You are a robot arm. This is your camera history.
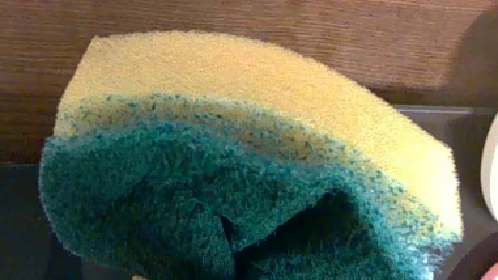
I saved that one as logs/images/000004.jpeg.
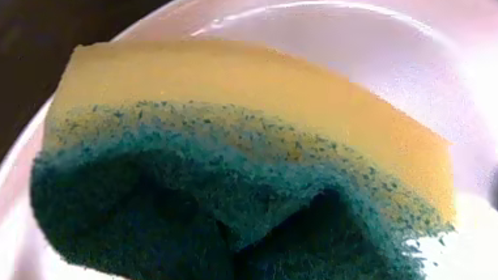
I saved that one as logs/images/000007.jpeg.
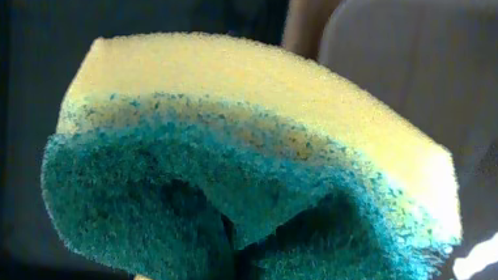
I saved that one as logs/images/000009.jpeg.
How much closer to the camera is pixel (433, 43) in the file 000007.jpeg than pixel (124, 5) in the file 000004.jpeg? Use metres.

0.137

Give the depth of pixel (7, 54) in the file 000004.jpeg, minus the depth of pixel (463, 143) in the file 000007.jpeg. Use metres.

0.096

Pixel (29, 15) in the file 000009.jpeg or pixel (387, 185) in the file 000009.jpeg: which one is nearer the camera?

pixel (387, 185) in the file 000009.jpeg

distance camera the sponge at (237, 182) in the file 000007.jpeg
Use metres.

0.067

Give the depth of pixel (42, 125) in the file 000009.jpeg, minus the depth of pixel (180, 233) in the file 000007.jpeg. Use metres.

0.210

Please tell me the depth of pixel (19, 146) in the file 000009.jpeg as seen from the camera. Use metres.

0.287

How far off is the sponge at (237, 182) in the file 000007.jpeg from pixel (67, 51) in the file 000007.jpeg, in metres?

0.063

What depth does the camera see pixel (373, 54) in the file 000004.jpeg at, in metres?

0.350

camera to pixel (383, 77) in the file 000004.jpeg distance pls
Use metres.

0.357

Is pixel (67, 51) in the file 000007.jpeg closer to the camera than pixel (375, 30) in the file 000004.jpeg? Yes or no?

Yes

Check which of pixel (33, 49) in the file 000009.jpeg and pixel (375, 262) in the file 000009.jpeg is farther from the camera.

pixel (33, 49) in the file 000009.jpeg

